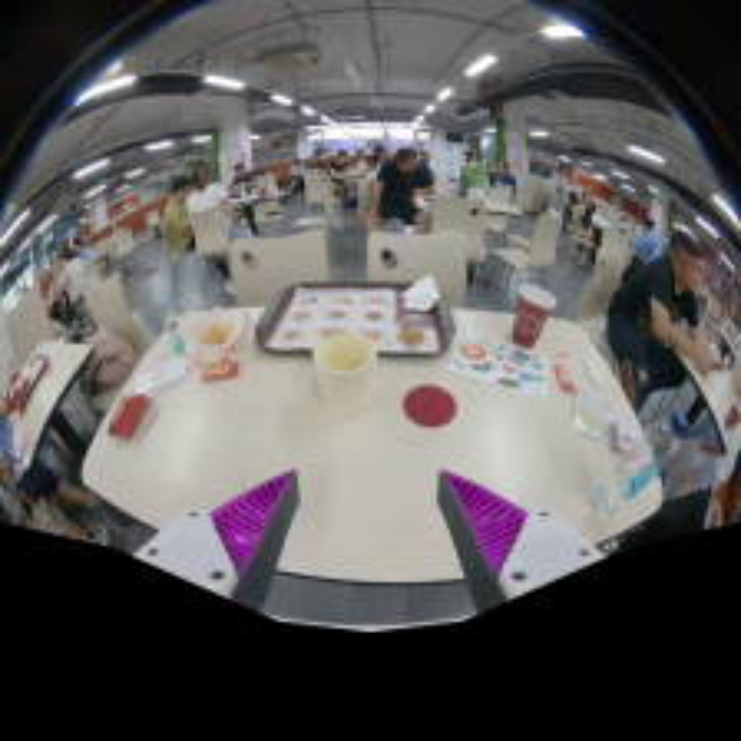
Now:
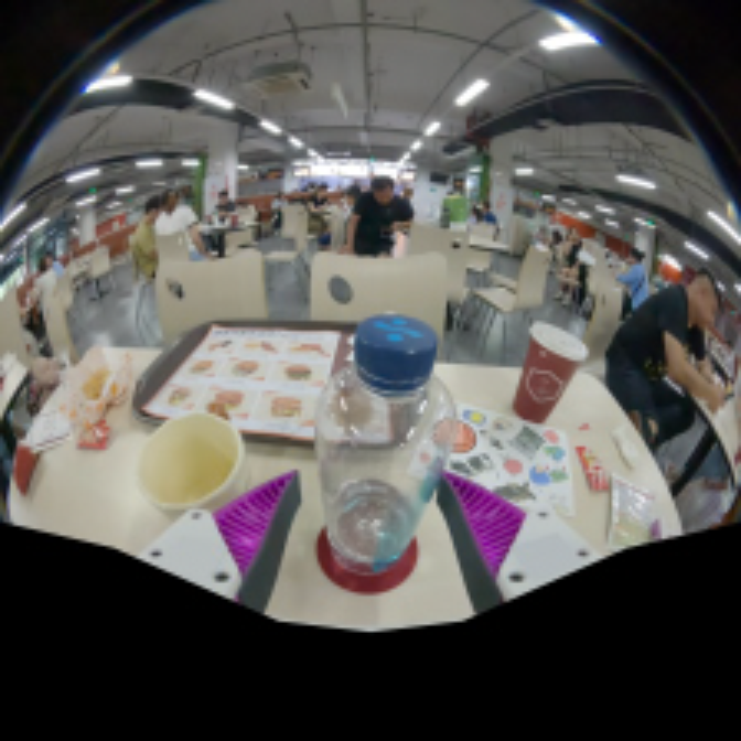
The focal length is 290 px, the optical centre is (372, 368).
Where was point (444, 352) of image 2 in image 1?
[468, 303]
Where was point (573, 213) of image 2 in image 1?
[590, 174]
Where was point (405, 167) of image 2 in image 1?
[419, 127]
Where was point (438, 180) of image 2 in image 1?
[454, 139]
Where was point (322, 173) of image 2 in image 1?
[335, 136]
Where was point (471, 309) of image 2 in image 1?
[491, 266]
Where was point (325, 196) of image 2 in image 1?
[345, 162]
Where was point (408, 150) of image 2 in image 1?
[422, 113]
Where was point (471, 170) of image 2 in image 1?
[486, 130]
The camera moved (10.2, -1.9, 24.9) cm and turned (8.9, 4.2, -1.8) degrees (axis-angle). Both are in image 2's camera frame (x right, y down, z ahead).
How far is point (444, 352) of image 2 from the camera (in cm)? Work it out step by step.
Same point in image 1: (468, 303)
Lens distortion: small
Without the rotation = (468, 303) rotated by (-8.9, -4.2, 1.8) degrees = (444, 353)
Disparity in y = 353 - 352 = 1 px, too small to triangulate
Depth by eye: about 220.1 cm
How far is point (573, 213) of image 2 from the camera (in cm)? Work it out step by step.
Same point in image 1: (590, 174)
Lens distortion: too large to triangulate
Depth by eye: about 530.7 cm
